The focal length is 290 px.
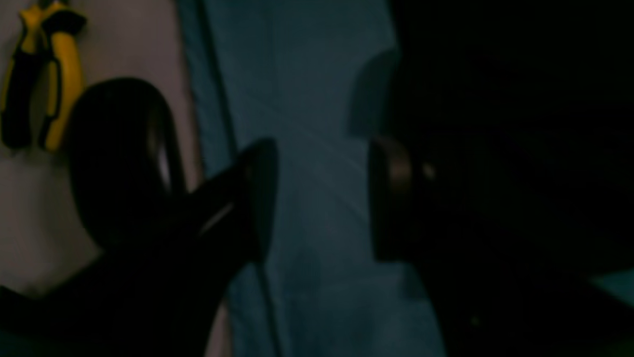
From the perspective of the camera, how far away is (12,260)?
0.218 meters

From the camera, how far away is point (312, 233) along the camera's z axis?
0.637 feet

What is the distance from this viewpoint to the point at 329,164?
19.3 cm

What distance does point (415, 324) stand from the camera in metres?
0.187

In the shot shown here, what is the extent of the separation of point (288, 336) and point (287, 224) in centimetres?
7.5

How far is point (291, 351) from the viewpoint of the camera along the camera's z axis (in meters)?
0.196

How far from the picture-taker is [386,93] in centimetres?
18.9

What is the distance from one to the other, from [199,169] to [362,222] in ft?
0.373

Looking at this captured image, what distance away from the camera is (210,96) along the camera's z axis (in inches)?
7.80

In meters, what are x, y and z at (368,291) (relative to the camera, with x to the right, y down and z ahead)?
(0.034, 0.075, 0.191)

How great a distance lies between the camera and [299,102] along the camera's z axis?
0.194 m

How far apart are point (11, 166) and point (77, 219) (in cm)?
6.3

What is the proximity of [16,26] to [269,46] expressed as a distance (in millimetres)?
183

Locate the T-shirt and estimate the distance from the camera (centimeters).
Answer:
(522, 93), 17.9 centimeters

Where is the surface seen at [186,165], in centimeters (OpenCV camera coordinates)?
(-8.6, -0.8, 20.1)
